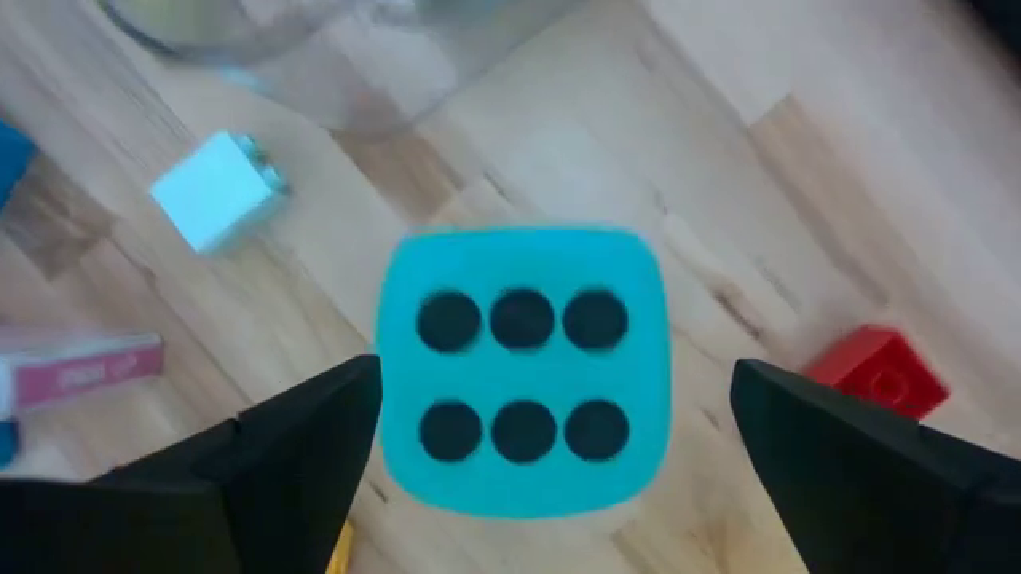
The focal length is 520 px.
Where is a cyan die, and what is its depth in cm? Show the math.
Position in the image: (524, 370)
Endpoints: (524, 227), (524, 518)
Apparent span = 518 − 227 = 291 px
Physical span ≈ 7.7 cm
Distance = focal length × physical span / apparent span = 520 × 7.7 / 291 = 13.8 cm
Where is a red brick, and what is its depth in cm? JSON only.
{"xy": [873, 370], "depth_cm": 19.0}
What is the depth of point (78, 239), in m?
0.22
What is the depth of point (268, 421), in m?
0.07
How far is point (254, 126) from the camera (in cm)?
21.5
